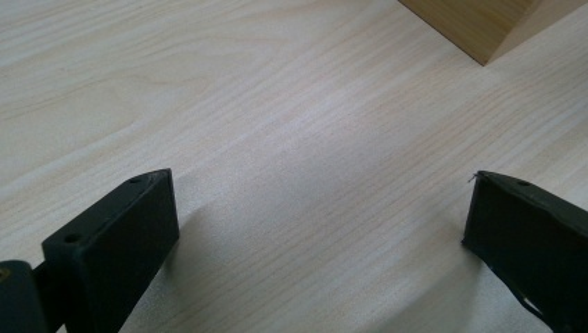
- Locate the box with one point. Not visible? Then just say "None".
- [486, 27]
